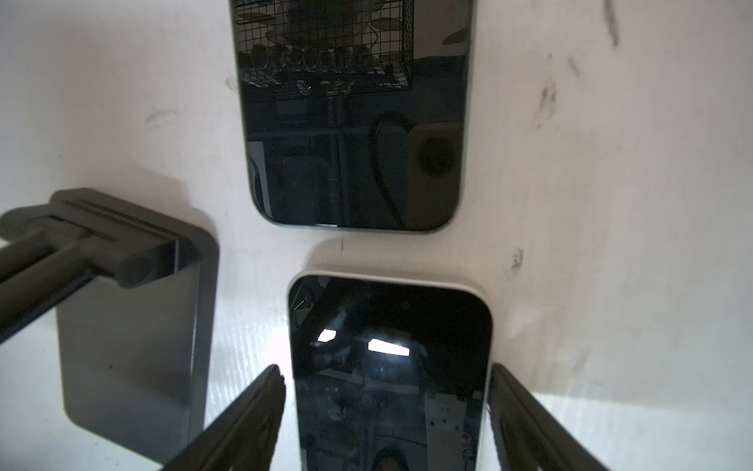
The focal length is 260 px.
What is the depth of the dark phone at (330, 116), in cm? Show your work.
Physical span ≈ 6.9 cm
Opposite edges: (242, 116), (465, 116)
Span in pixels = 465 − 242 = 223 px
Depth = focal length × physical span / span in pixels = 260 × 6.9 / 223 = 8.0 cm
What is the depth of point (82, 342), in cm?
11.8
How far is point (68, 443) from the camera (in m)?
0.14
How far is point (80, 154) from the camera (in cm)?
10.3
